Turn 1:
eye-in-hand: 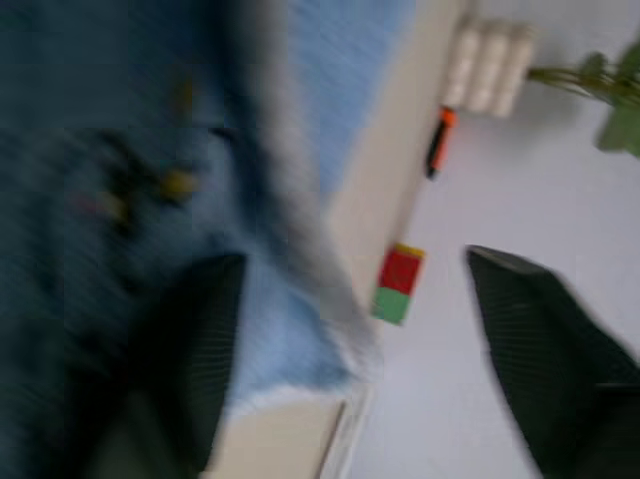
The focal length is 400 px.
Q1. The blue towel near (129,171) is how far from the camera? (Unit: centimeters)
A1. About 6.4 centimeters.

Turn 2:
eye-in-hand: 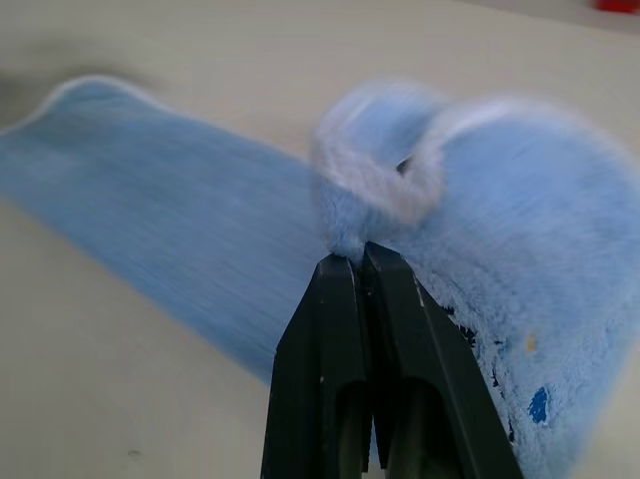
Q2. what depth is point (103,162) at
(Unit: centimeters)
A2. About 24.1 centimeters.

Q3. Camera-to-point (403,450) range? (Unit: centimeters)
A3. About 6.2 centimeters.

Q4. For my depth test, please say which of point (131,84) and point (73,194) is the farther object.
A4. Point (131,84).

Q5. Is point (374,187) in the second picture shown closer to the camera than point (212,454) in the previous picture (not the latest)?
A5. No.

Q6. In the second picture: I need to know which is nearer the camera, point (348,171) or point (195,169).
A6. Point (348,171).

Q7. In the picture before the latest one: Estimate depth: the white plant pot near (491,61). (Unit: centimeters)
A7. About 41.8 centimeters.

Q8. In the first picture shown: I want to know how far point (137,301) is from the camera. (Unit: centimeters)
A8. About 7.1 centimeters.

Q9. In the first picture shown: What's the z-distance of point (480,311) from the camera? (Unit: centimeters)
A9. About 9.4 centimeters.

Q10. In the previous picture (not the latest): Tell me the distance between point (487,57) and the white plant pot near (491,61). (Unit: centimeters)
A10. About 0.6 centimeters.

